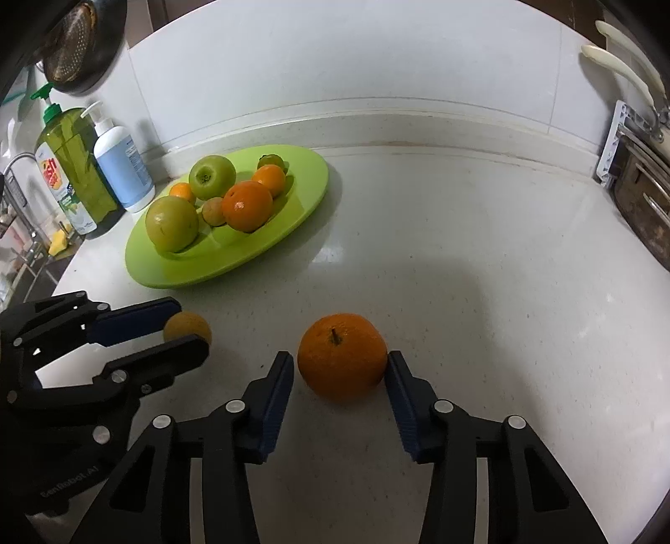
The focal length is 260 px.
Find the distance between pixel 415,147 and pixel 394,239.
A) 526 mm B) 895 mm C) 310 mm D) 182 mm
D
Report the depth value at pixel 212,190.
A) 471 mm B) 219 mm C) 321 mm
B
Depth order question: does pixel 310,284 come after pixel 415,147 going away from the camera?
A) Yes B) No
B
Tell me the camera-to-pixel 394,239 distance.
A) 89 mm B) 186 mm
B
